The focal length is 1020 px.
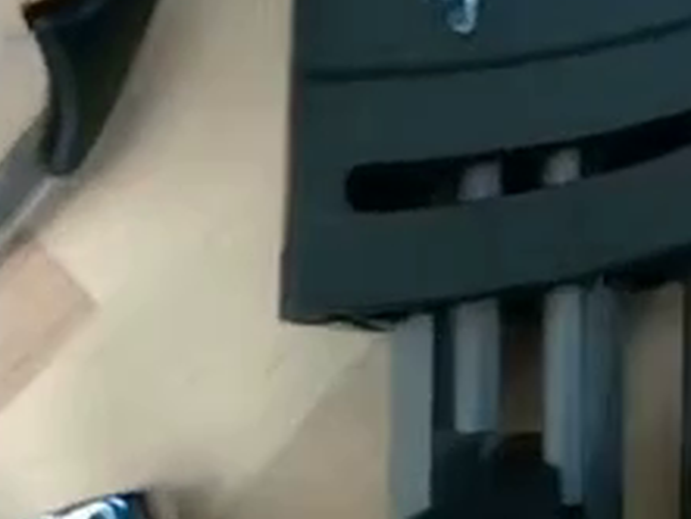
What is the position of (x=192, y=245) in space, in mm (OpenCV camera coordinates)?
(-17, -1, 120)

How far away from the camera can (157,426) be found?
0.386 feet

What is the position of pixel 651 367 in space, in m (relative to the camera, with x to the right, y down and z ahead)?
(0.031, 0.011, 0.100)

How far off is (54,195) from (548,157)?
67 millimetres

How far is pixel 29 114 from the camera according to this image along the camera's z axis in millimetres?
130

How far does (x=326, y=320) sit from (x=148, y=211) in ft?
0.130

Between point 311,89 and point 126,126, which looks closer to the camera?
point 311,89

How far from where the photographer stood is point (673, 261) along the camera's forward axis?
0.083 metres

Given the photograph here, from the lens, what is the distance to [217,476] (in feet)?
0.375

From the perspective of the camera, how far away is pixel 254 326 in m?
0.116

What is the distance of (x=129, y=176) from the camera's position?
0.407ft

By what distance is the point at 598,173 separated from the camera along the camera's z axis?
8.4 cm

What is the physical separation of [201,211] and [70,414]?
2.8 centimetres

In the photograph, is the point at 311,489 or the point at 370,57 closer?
the point at 370,57

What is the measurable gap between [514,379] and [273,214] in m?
0.034

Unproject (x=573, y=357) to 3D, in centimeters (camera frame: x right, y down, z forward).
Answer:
(2.0, 0.9, 8.8)

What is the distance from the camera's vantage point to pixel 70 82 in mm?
112

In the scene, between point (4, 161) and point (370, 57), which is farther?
point (4, 161)

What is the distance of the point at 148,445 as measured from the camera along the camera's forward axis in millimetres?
118
